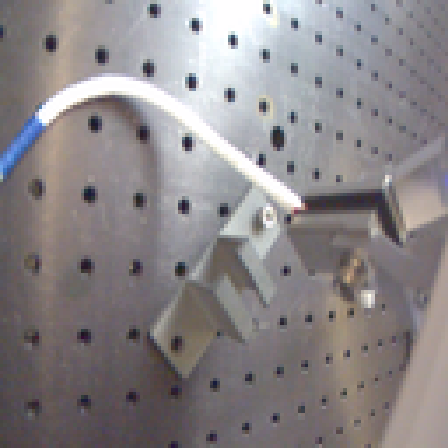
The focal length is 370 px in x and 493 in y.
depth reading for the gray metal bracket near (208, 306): 18.2 centimetres
